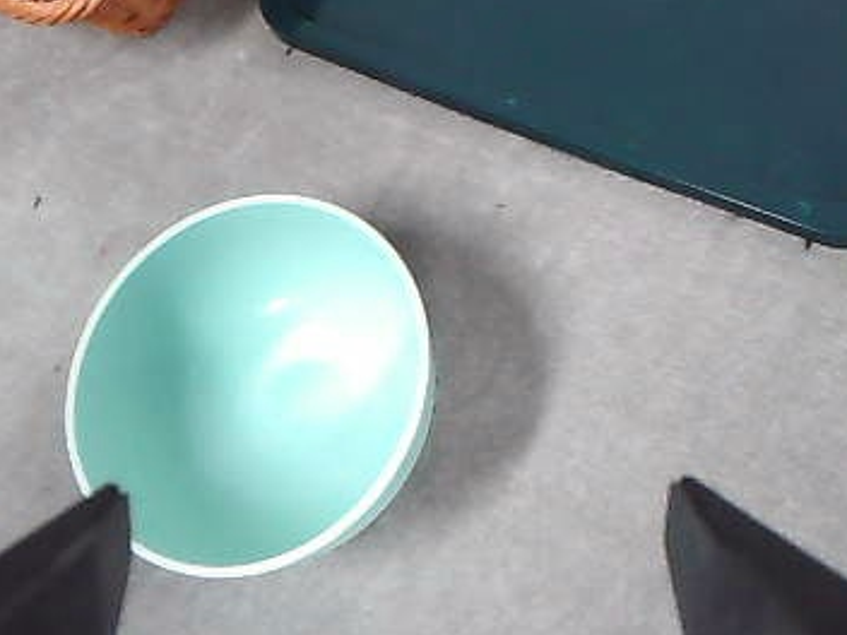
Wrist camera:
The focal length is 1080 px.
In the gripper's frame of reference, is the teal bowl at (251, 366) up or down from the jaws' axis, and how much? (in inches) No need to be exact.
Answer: down: 4
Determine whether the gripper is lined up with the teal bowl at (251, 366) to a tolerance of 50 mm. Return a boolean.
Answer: False
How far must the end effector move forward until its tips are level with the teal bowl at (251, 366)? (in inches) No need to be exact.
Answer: 10
